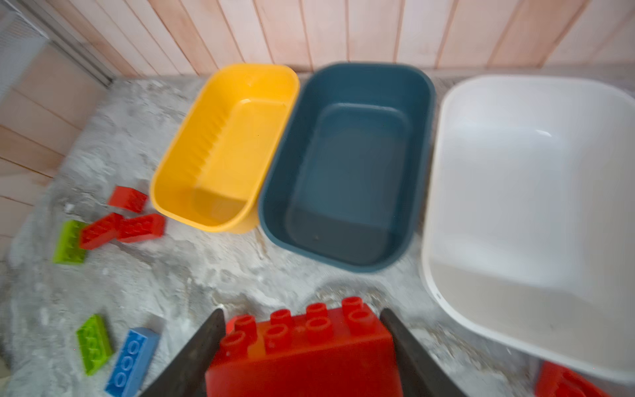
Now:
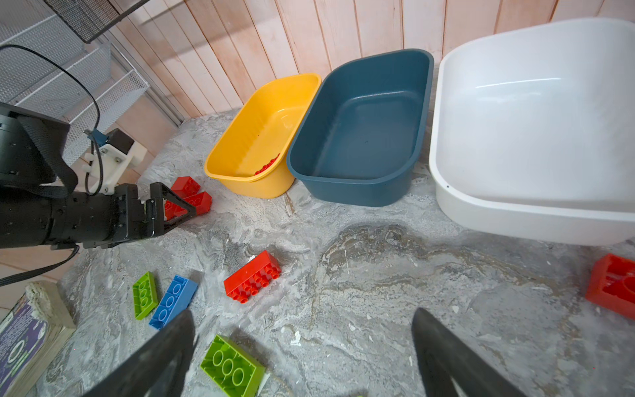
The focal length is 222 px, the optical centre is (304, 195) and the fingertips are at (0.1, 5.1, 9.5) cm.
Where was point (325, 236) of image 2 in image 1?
[301, 291]
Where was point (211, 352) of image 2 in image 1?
out of view
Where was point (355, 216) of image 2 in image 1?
[333, 271]
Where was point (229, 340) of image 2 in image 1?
out of view
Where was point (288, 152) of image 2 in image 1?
[259, 201]
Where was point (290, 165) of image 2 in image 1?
[263, 221]
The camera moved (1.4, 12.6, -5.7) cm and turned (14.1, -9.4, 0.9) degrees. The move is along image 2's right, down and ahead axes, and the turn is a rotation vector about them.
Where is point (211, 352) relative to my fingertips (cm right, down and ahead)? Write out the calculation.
Match in image 1: out of view, so can't triangulate
Depth ≈ 25.1 cm
Right of the camera ≈ -10.5 cm
Down from the camera ≈ 16.6 cm
From the fingertips = (right, down, depth) − fingertips = (-10.5, 16.6, 25.1) − (0.1, 5.1, 9.5) = (-10.6, 11.5, 15.6) cm
Would the fingertips close on that exact spot? no
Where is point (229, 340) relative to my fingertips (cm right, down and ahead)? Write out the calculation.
Match in image 1: out of view, so can't triangulate
Depth ≈ 25.6 cm
Right of the camera ≈ -8.6 cm
Down from the camera ≈ 15.6 cm
From the fingertips = (right, down, depth) − fingertips = (-8.6, 15.6, 25.6) − (0.1, 5.1, 9.5) = (-8.7, 10.5, 16.1) cm
Would the fingertips close on that exact spot? no
